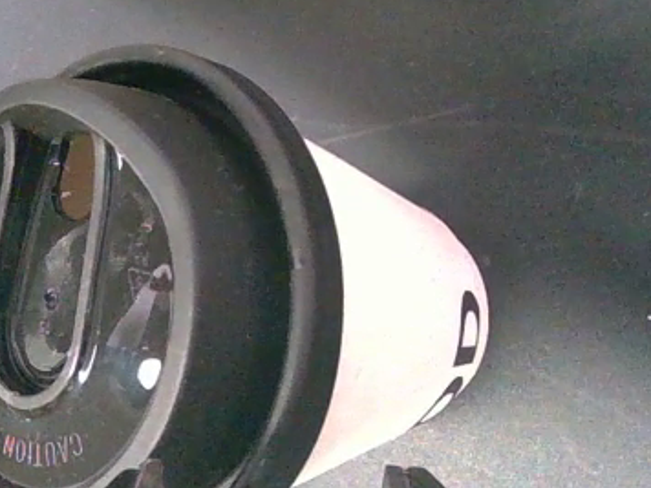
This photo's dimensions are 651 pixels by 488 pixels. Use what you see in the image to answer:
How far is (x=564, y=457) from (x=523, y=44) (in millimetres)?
109

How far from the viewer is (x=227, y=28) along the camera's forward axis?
25.9 centimetres

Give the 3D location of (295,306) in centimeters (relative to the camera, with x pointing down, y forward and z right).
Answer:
(0.9, 9.8, -0.4)

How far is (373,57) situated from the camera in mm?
225

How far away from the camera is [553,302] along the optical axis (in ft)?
0.62

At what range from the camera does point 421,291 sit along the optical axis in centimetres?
15.1

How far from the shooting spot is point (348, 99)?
22.9 cm

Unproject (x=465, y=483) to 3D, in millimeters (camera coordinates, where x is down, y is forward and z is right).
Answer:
(64, 196, 37)

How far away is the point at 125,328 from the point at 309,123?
5.76 inches

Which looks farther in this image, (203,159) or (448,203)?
(448,203)

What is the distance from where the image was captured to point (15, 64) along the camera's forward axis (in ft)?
1.08

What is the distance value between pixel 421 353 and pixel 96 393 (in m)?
0.07

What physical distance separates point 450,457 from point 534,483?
2.3 centimetres

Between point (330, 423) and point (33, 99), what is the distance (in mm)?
70

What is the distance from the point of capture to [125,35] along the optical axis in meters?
0.29

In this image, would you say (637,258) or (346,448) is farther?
(637,258)

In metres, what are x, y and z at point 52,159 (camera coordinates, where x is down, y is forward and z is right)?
(-0.014, 0.117, -0.046)

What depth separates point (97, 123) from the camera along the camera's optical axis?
0.330ft

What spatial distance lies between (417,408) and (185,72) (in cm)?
9.5

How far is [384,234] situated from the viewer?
140 mm

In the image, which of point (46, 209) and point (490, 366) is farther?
point (490, 366)

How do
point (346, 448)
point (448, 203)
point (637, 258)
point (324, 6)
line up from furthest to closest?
point (324, 6) > point (448, 203) > point (637, 258) > point (346, 448)

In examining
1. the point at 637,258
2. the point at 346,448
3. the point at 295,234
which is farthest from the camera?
the point at 637,258
